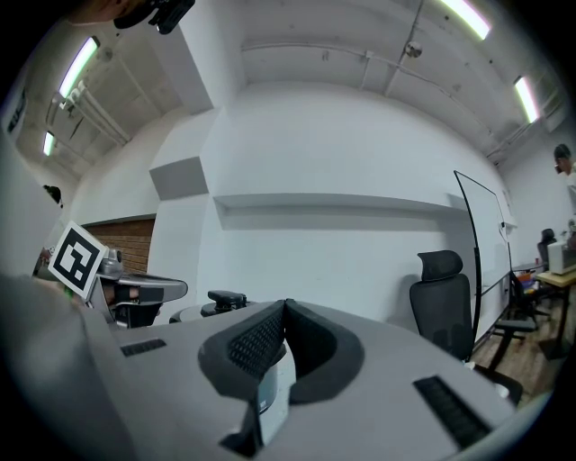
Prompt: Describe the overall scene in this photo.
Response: A wide-angle view looks across a pale grey surface in a white room with high ceilings and bright tube lights. Dark gripper fingers are in the foreground, with a black-and-white square marker and some equipment on the left. On the right are a chair, a whiteboard and a cluttered work area in the background.

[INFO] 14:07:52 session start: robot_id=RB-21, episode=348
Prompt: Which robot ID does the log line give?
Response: RB-21

Prompt: How far from the camera would you say the spot at pixel (329, 221) is?
Response: Around 0.792 meters.

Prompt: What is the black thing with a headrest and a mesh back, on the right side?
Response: An office chair

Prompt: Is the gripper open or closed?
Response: The gripper looks closed or nearly closed, with its finger tips together.

